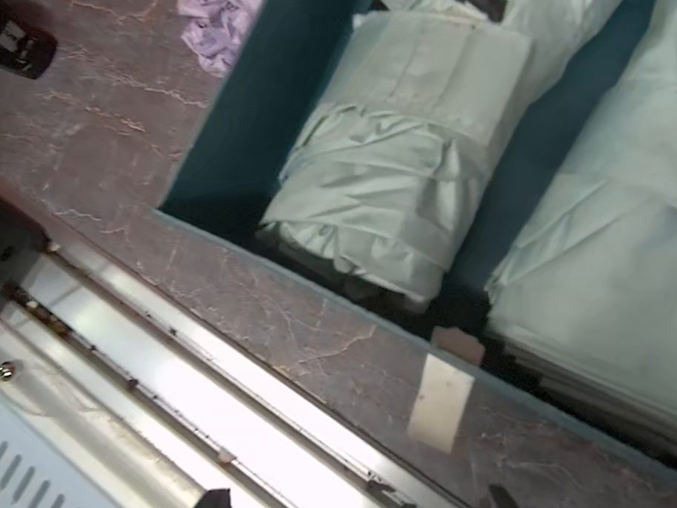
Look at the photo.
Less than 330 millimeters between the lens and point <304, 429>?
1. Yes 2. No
1
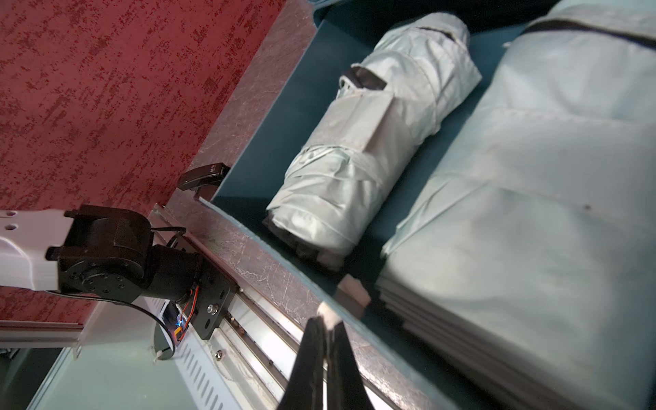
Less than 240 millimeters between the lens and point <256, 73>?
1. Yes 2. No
2
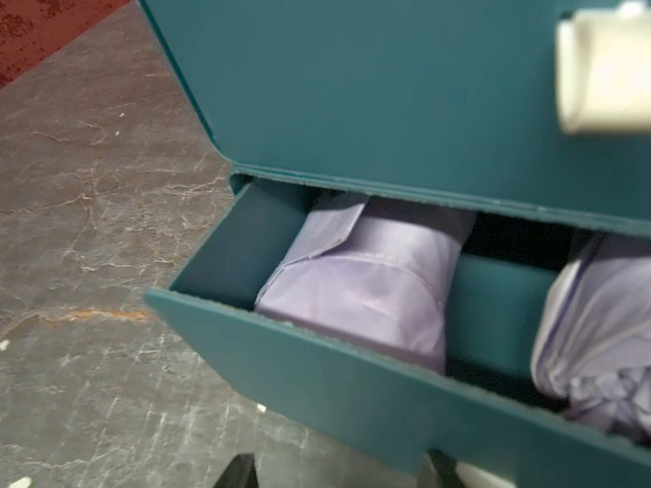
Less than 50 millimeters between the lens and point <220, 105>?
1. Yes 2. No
2
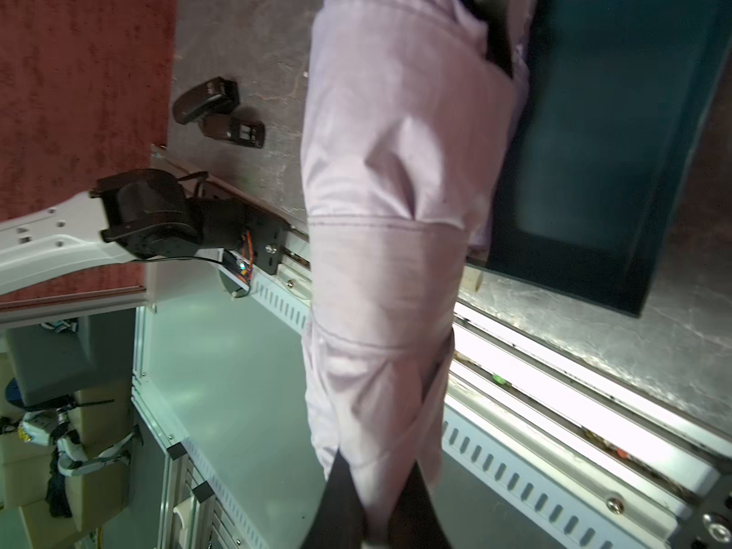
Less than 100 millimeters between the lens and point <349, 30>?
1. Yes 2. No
1
